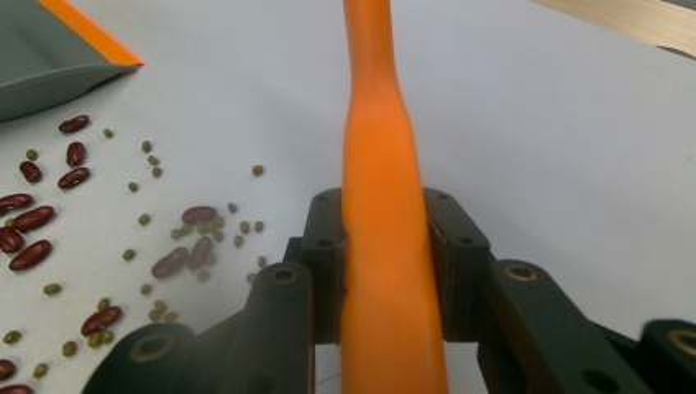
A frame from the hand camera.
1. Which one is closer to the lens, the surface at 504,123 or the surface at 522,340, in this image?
the surface at 522,340
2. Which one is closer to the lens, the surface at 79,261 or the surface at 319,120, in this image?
the surface at 79,261
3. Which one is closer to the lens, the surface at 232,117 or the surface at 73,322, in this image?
the surface at 73,322
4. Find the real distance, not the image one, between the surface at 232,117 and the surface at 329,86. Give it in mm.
60 mm
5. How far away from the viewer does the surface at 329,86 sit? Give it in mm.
216 mm
